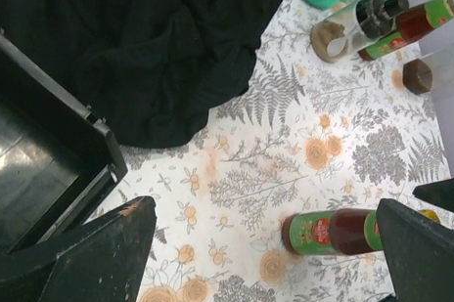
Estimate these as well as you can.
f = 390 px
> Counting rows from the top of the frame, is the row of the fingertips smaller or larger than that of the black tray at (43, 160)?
Larger.
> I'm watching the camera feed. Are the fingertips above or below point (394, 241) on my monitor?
Above.
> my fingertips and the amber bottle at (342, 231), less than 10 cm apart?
No.
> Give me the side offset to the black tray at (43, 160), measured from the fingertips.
19.5 cm to the left.
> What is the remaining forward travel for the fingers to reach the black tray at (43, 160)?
About 12.6 cm.
